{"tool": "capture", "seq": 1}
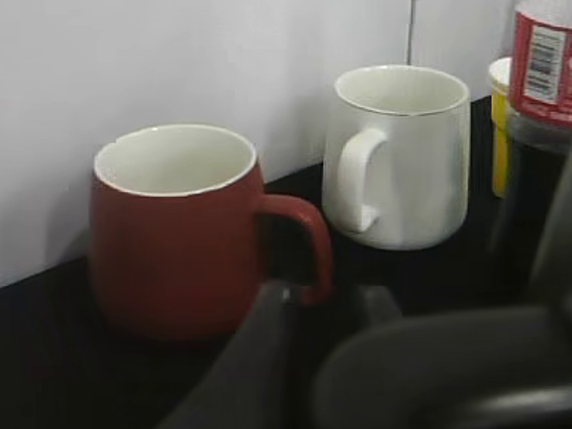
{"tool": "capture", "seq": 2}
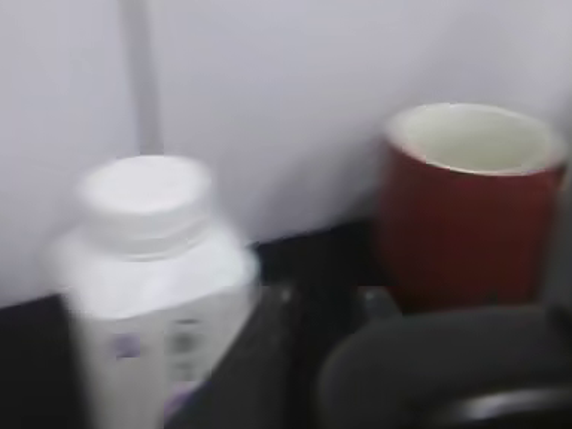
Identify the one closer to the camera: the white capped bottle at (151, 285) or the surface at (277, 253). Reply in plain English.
Going with the white capped bottle at (151, 285).
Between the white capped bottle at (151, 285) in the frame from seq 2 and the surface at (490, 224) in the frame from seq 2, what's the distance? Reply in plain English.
~167 mm
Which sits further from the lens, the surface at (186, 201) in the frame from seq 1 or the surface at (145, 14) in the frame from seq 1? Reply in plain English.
The surface at (145, 14) in the frame from seq 1.
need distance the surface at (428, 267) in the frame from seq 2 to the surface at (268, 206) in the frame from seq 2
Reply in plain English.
It comes to 106 mm.
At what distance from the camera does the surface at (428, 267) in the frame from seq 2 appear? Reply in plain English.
It's about 339 mm away.
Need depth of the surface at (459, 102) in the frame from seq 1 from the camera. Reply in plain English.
I'd estimate 408 mm.
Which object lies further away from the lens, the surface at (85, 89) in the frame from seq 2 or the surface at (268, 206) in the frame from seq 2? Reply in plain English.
The surface at (268, 206) in the frame from seq 2 is the more distant one.
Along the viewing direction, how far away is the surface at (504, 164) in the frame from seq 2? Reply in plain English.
About 364 mm.
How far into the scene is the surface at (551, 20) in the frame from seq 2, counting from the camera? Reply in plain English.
Close to 448 mm.
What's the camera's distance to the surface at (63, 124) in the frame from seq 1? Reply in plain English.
Depth: 384 mm.
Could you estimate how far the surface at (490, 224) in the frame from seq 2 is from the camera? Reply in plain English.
I'd say 331 mm.
